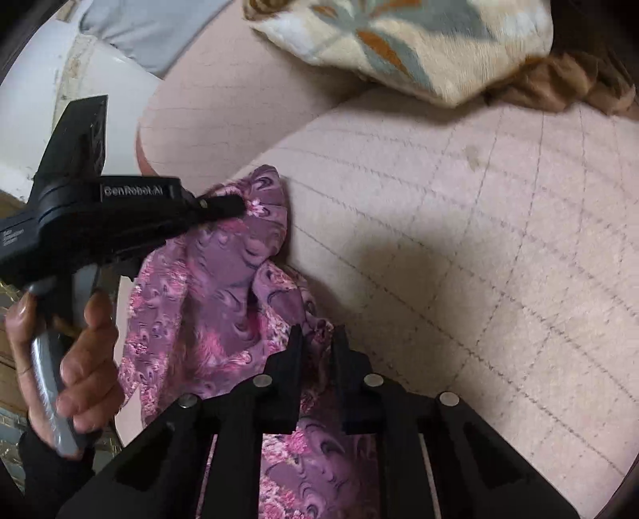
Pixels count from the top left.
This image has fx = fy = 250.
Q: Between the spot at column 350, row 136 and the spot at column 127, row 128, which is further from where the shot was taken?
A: spot at column 127, row 128
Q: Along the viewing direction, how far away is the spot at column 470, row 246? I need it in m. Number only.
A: 0.119
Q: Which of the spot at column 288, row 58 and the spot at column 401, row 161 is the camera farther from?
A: spot at column 288, row 58
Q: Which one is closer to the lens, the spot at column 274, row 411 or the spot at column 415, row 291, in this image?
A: spot at column 274, row 411
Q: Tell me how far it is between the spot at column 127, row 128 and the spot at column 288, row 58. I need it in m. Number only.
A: 0.638
